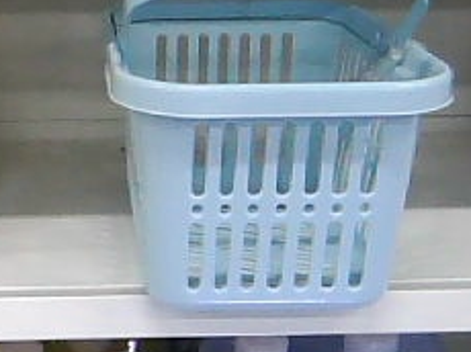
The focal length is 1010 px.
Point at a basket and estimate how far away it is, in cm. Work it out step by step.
Pixel: (271, 207)
Edges: (127, 143), (416, 136)
Span in pixels = sqrt((416 - 127)^2 + (143 - 136)^2) = 289 px
Actual span ≈ 16.6 cm
Depth = focal length * actual span / span in pixels = 1010 * 16.6 / 289 = 58.0 cm
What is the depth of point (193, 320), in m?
0.655
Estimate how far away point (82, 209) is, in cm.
79.8
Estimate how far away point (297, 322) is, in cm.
65.7
